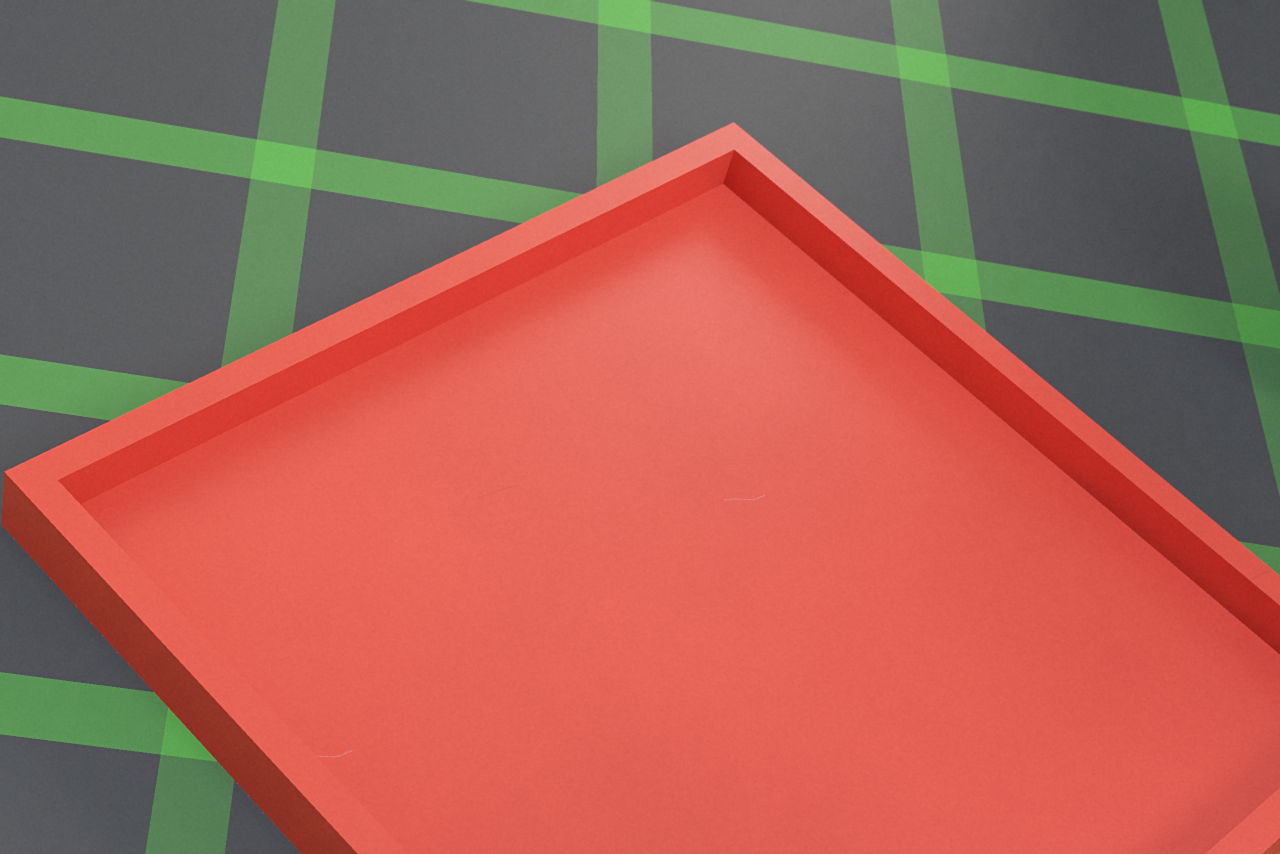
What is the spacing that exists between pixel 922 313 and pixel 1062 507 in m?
0.04

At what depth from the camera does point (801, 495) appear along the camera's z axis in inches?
13.77

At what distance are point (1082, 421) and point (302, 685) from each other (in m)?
0.12

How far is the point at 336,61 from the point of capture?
1.301 ft

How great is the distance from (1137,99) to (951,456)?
108 mm

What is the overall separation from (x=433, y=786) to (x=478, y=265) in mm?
86

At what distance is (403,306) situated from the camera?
0.35 metres

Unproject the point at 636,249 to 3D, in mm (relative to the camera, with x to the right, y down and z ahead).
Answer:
(-1, -27, 377)

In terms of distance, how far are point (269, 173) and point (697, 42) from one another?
0.278 feet

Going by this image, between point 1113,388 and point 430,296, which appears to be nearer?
point 430,296

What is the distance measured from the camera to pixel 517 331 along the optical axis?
14.15 inches

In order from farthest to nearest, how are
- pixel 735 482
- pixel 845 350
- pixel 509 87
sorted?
pixel 509 87
pixel 845 350
pixel 735 482

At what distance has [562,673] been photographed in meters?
0.32

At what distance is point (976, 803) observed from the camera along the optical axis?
0.32m

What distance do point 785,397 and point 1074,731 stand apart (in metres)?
0.07

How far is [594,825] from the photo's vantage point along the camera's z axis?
0.30 metres

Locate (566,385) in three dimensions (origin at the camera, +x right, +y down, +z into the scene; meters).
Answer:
(-0.010, -0.006, 0.354)

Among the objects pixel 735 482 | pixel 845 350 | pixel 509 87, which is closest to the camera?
pixel 735 482

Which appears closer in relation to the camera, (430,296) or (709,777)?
(709,777)

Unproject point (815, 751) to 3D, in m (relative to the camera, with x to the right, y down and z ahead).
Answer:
(0.023, 0.042, 0.319)

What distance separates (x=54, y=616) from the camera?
31.1cm

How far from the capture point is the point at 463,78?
0.40 m
